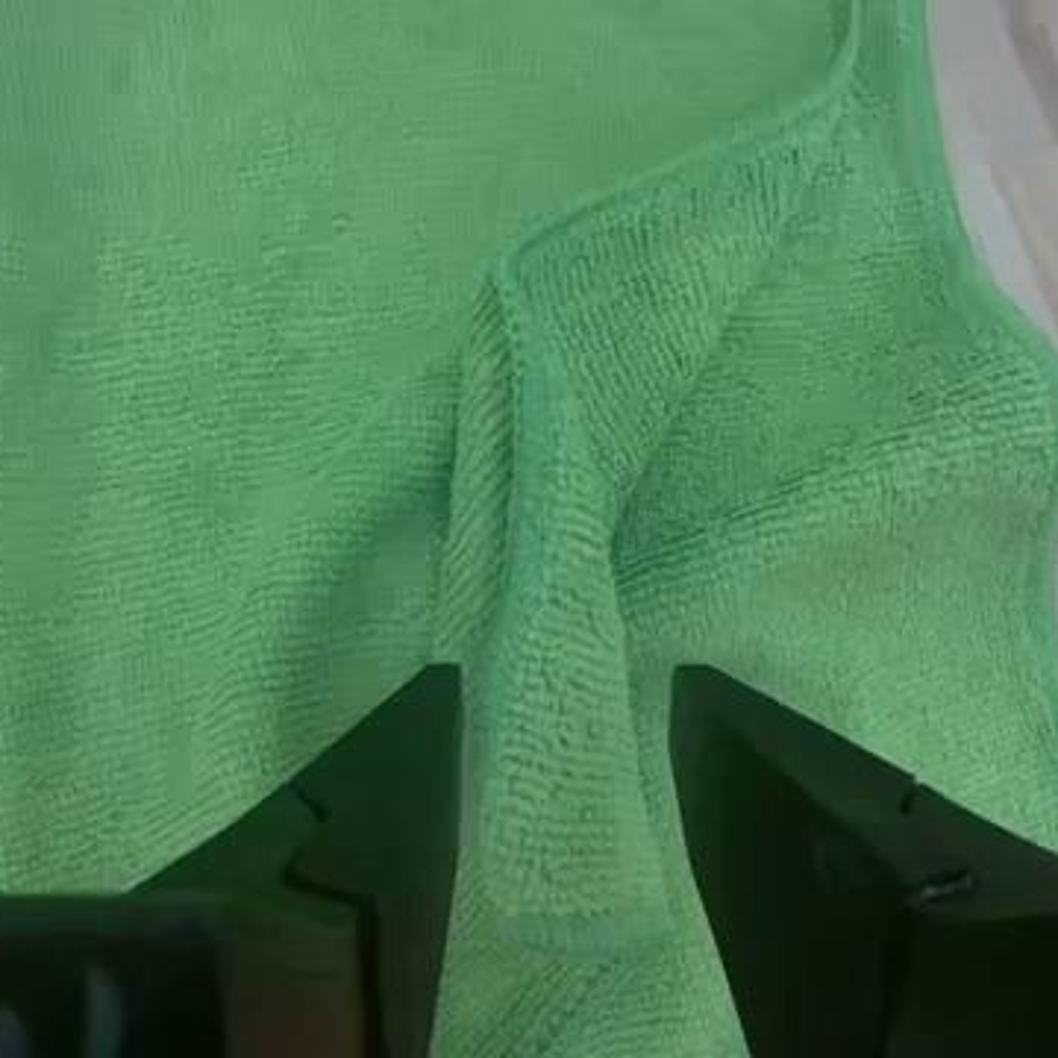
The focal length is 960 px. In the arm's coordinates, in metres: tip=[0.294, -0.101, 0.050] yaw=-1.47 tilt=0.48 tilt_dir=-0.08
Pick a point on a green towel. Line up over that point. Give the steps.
Green towel: pixel (268, 383)
Spot straight below the gripper: (533, 688)
Offset right in the picture ~ -0.043 m
Offset up in the picture ~ 0.054 m
Picture right, in the arm's axes = (cos(yaw), sin(yaw)) = (cos(-1.47), sin(-1.47)) = (0.101, -0.995)
Picture up, in the arm's axes = (-sin(yaw), cos(yaw)) = (0.995, 0.101)
Move = offset right * picture right + offset up * picture up = -0.043 * (0.101, -0.995) + 0.054 * (0.995, 0.101) = (0.049, 0.048) m
New position = tip + move = (0.294, -0.101) + (0.049, 0.048) = (0.343, -0.053) m
Distance to move = sqrt(0.049**2 + 0.048**2) = 0.069 m
Lined up before the move (within 0.02 m)? 0.069 >= 0.02, so no
